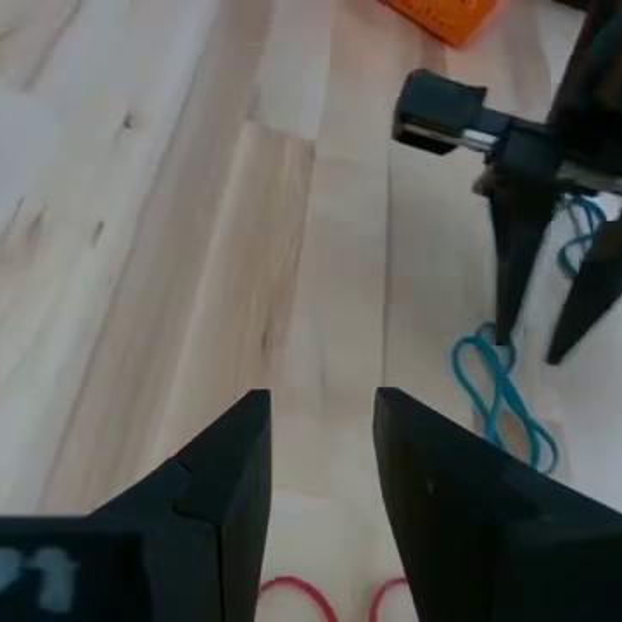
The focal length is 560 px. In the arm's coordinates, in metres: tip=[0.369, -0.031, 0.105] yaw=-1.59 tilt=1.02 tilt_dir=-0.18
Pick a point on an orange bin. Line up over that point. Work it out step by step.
Orange bin: at (456, 26)
Spot straight below the gripper: (229, 556)
Gap right in the picture ≈ 0.142 m
Gap up in the picture ≈ 0.367 m
Picture right, in the arm's axes = (cos(yaw), sin(yaw)) = (cos(-1.59), sin(-1.59)) = (-0.019, -1.000)
Picture up, in the arm's axes = (-sin(yaw), cos(yaw)) = (1.000, -0.019)
Move = gap right · picture right + gap up · picture up = 0.142 · (-0.019, -1.000) + 0.367 · (1.000, -0.019) = (0.364, -0.149) m
New position = tip + move = (0.369, -0.031) + (0.364, -0.149) = (0.733, -0.180) m
Length of the move = √(0.364² + (-0.149)²) = 0.393 m
Lined up before moving (within 0.02 m)? 0.393 ≥ 0.02, so no
